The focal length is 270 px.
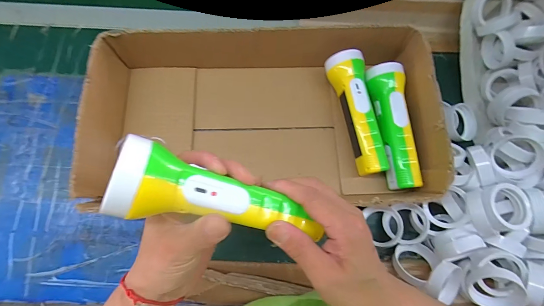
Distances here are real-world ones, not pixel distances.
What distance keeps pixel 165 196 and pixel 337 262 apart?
0.133 metres

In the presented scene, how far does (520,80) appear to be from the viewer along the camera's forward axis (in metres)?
0.423

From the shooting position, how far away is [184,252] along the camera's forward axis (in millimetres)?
189

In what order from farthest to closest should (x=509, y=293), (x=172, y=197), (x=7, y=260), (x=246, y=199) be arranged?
1. (x=7, y=260)
2. (x=509, y=293)
3. (x=246, y=199)
4. (x=172, y=197)

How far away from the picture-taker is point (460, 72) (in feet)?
1.447

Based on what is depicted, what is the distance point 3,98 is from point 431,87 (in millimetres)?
611

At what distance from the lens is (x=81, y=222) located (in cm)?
36.6

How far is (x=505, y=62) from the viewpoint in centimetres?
42.3

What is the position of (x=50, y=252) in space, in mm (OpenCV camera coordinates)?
(-288, 130, 357)

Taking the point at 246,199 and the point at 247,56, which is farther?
the point at 247,56

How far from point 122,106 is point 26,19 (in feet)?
0.849

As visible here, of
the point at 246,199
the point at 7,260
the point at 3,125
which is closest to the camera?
the point at 246,199

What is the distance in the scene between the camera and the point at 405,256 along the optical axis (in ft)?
1.205

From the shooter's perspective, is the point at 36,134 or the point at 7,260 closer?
the point at 7,260

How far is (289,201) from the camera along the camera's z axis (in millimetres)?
225

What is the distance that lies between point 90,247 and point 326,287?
12.61 inches

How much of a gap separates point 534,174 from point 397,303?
0.291 meters

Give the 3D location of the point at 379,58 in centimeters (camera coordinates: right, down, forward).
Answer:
(16.8, -14.9, 43.1)

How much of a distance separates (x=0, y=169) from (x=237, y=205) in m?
0.399

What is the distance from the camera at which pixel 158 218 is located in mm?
214

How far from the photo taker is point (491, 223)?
1.027 ft

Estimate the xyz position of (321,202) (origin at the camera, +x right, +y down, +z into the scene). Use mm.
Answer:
(39, 39, 216)

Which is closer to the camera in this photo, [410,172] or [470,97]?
[410,172]
